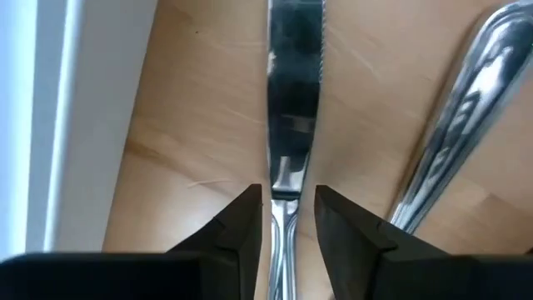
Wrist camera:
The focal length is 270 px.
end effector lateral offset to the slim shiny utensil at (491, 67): 6 centimeters right
